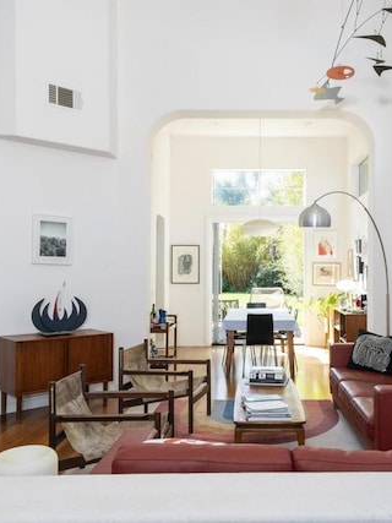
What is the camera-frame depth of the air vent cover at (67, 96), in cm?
521.7
